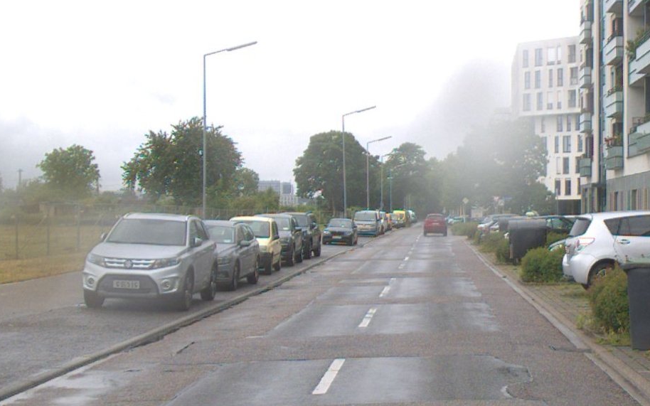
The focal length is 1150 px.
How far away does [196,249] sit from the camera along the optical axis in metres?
21.5

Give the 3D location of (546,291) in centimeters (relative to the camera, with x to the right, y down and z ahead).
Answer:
(482, 184, 2471)

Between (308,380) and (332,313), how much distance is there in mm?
8471

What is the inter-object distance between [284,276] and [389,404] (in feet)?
77.0

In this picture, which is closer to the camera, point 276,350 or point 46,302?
point 276,350

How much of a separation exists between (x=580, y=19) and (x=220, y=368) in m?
67.8

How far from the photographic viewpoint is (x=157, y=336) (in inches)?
668

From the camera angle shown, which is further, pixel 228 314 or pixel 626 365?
pixel 228 314

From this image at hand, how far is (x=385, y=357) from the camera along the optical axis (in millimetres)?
12963

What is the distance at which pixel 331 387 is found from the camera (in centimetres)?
1076

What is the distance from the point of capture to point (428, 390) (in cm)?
1045

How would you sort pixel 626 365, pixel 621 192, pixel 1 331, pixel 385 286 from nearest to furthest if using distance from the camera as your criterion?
pixel 626 365 → pixel 1 331 → pixel 385 286 → pixel 621 192

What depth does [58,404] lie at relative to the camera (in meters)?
11.0

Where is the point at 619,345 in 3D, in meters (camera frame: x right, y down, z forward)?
(3.64, 1.69, 13.94)

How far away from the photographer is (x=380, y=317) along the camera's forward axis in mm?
18688

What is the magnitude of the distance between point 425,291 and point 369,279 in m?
5.48

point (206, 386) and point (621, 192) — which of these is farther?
point (621, 192)

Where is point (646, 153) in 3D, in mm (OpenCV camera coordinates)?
(15208, -2261, 53308)

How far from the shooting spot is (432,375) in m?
11.4

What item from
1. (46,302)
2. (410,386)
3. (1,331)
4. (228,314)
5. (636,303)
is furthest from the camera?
(46,302)

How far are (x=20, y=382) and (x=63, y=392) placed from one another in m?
0.73

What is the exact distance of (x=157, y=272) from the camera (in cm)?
1997

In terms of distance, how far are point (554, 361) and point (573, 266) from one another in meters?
9.78
